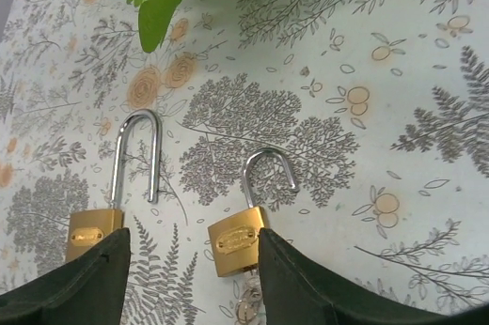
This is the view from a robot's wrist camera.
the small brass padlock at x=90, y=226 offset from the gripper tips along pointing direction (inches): 3.3
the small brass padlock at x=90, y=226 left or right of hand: left
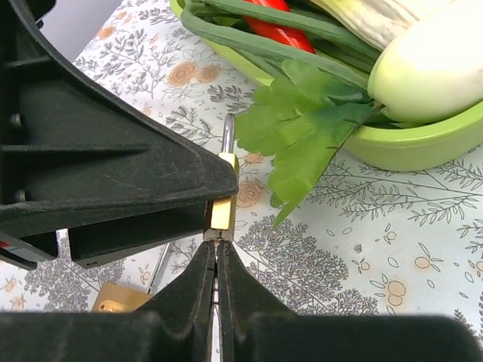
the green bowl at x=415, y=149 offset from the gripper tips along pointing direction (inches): 3.4
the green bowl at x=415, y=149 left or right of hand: right
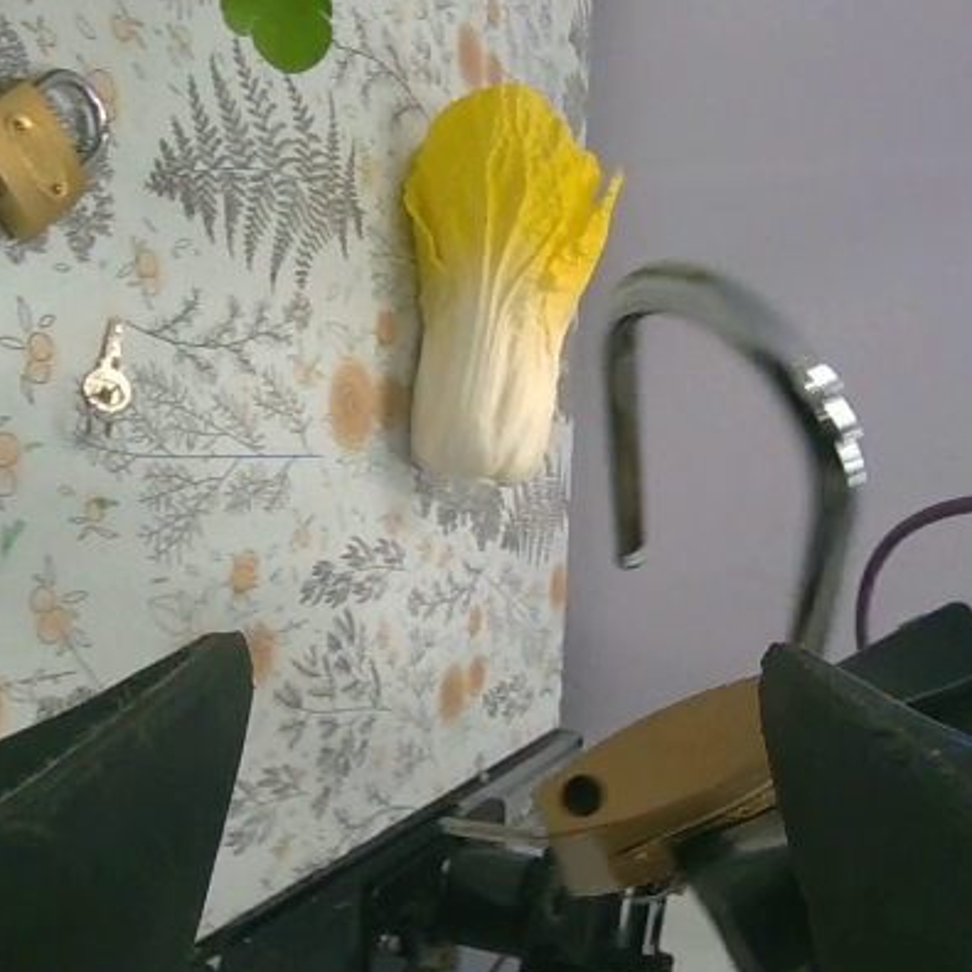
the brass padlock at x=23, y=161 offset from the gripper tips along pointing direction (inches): 7.4
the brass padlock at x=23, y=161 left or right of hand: left
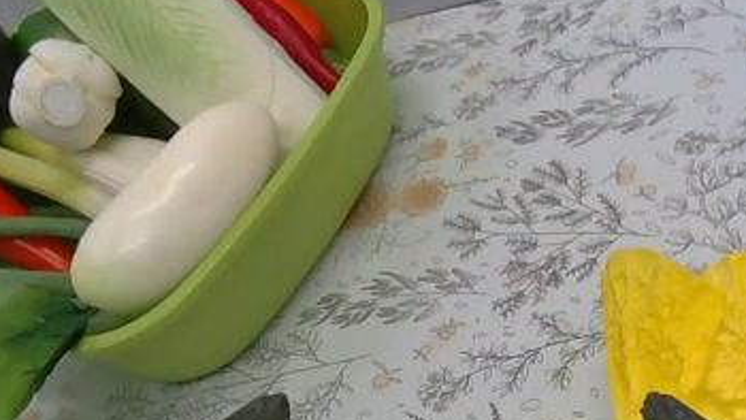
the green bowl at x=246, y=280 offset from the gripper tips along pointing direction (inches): 8.0
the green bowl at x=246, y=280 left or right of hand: left
